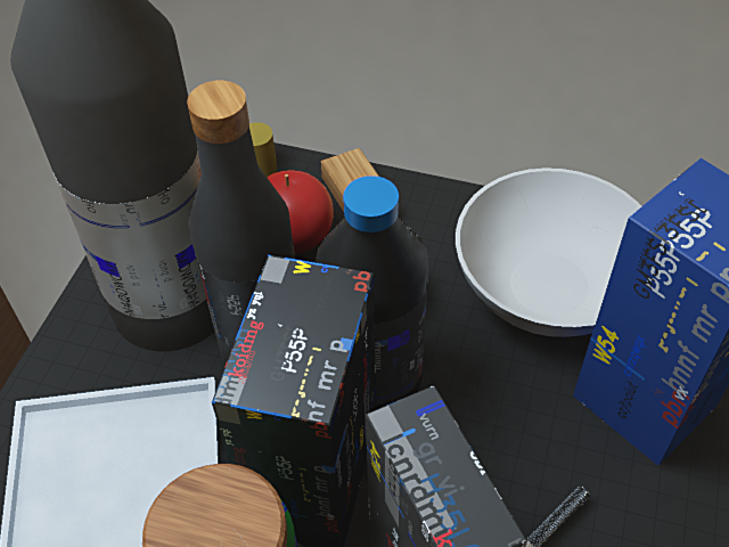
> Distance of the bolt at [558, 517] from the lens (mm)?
564
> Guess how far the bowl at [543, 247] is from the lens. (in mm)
706
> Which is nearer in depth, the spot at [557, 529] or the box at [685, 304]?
box at [685, 304]
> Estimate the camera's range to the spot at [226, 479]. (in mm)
438
